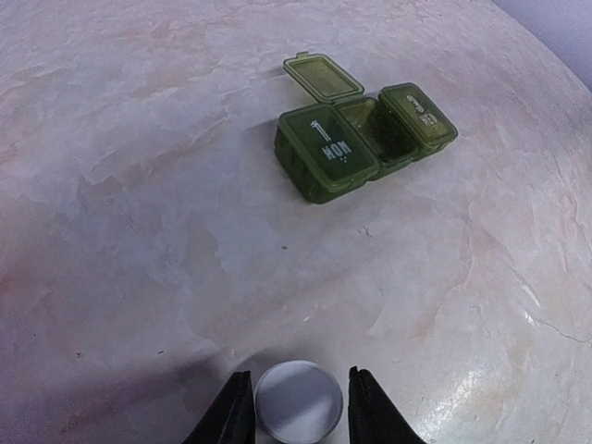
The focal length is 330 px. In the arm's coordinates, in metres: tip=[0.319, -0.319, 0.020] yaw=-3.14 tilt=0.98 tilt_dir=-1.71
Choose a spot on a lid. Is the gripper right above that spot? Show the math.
Lid: at (326, 80)
Where the gripper would land: (301, 384)
Offset right in the image ≈ 0.014 m
Offset up in the image ≈ 0.138 m
Image right, in the arm's axes = (cos(yaw), sin(yaw)) = (cos(-3.14), sin(-3.14)) = (-1.000, -0.002)
Image up, in the arm's axes = (-sin(yaw), cos(yaw)) = (0.002, -1.000)
Move = offset right * image right + offset up * image up = 0.014 * (-1.000, -0.002) + 0.138 * (0.002, -1.000) = (-0.014, -0.138) m
New position = tip + move = (0.319, -0.319) + (-0.014, -0.138) = (0.305, -0.457) m
Distance to move = sqrt((-0.014)^2 + (-0.138)^2) = 0.139 m
Lined up (within 0.02 m)? 0.139 >= 0.02, so no
